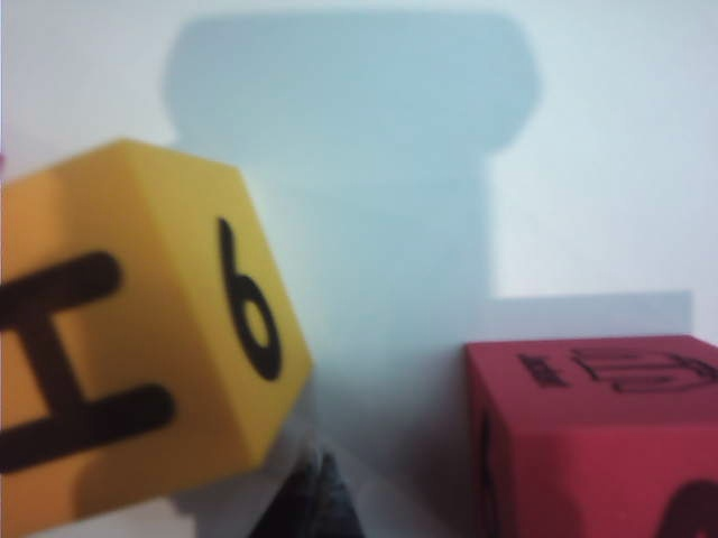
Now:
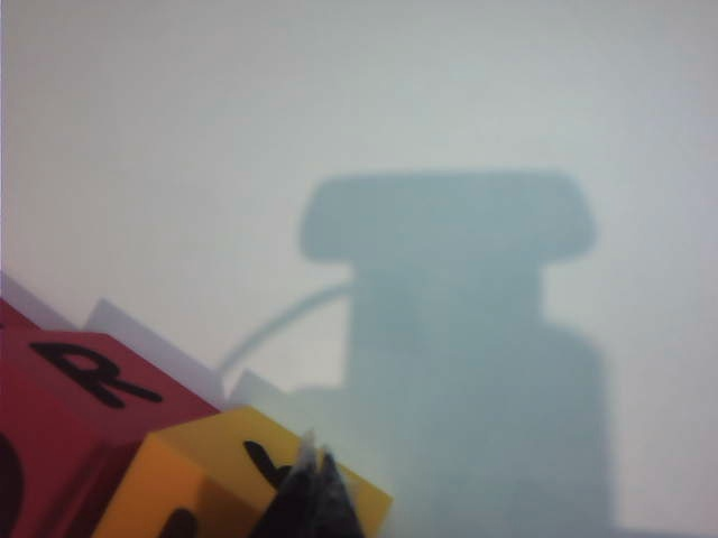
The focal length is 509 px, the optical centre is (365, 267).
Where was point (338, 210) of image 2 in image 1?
out of view
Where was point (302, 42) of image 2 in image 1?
out of view
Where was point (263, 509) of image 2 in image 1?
on the gripper
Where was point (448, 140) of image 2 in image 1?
out of view
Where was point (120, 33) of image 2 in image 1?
out of view
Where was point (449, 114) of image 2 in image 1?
out of view
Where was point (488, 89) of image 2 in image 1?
out of view
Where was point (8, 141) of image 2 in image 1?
out of view
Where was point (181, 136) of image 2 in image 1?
out of view
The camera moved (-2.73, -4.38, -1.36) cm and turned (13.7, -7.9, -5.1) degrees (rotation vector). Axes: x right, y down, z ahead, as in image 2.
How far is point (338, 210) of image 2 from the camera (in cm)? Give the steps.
Match in image 1: out of view, so can't triangulate
Depth by eye ≈ 15.4 cm
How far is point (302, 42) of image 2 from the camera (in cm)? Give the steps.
Match in image 1: out of view, so can't triangulate
Depth by eye ≈ 16.5 cm
